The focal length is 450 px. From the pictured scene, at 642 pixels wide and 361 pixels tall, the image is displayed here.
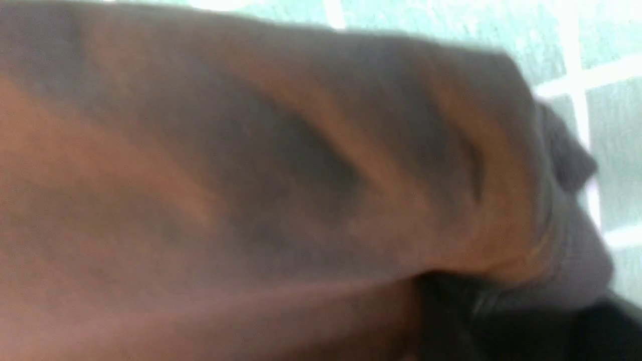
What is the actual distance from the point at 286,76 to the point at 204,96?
17mm

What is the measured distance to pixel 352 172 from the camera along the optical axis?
98mm

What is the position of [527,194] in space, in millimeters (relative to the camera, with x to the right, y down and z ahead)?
(43, 1, 101)

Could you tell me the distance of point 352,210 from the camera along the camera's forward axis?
9.8cm

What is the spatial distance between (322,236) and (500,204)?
40mm

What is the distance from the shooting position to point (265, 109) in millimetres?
95

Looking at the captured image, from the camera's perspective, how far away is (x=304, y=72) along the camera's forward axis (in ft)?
0.32

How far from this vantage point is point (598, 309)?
0.10m

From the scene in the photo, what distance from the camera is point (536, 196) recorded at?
101mm

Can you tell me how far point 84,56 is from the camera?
8.9cm

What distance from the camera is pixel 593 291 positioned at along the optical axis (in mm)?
100

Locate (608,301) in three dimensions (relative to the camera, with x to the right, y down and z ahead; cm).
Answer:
(5.8, 2.4, 9.5)

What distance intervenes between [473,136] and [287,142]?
0.136ft

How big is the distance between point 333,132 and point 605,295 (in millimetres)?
68

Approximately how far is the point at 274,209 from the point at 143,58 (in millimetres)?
40

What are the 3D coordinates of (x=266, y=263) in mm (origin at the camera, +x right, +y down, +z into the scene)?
(-13, 16, 95)

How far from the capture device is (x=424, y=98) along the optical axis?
10.1cm
